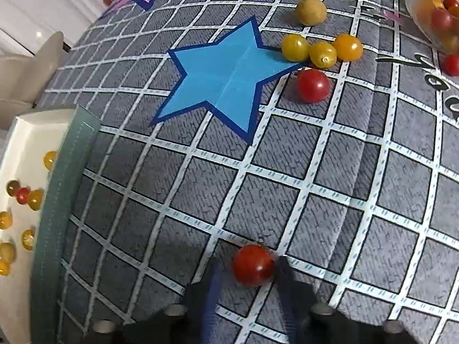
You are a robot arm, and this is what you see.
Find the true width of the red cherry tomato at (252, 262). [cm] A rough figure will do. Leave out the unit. 2
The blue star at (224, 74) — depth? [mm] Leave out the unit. 165
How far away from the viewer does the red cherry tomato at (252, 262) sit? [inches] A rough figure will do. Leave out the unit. 5
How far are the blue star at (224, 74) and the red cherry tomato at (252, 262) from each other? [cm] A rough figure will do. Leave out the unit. 14
